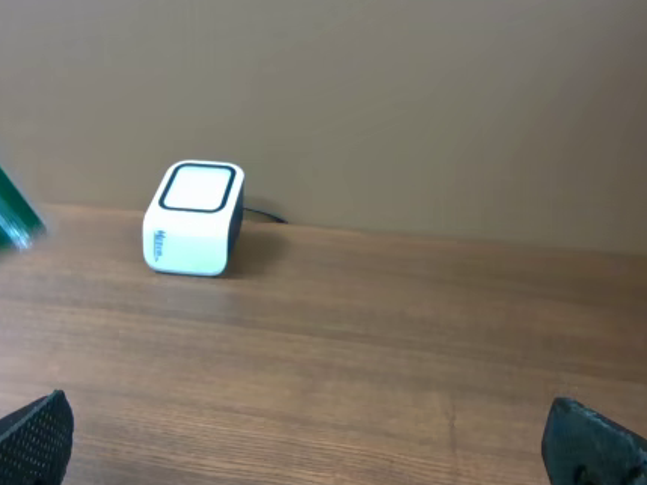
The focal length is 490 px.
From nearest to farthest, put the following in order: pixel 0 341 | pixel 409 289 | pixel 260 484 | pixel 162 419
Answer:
pixel 260 484 → pixel 162 419 → pixel 0 341 → pixel 409 289

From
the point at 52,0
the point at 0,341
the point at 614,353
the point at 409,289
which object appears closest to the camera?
the point at 0,341

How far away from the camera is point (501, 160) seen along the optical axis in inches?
22.97

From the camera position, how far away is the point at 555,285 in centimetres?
53.5

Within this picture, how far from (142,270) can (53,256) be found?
10.6 cm

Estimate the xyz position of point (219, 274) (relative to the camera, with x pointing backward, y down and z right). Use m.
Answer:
(-0.512, 0.034, -0.110)

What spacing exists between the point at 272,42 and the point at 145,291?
30.7 cm

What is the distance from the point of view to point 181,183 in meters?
0.533

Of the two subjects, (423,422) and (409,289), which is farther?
(409,289)

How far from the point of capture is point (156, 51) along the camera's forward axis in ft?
1.852

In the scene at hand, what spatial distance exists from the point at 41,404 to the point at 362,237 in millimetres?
541

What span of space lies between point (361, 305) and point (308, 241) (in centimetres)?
14.5

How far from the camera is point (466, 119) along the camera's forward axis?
22.31 inches

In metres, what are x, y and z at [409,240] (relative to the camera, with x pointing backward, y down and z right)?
(-0.617, -0.003, 0.107)

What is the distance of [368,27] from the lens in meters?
0.533

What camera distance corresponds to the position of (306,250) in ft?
1.889

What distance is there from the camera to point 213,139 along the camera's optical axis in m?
0.605

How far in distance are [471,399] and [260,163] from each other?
14.89 inches

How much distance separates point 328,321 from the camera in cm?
44.8

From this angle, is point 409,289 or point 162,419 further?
point 409,289

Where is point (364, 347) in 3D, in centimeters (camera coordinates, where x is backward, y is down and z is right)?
(-41.8, 8.9, 3.4)

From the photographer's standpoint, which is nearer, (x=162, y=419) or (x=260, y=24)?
(x=162, y=419)

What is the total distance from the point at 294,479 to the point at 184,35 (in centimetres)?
48.3
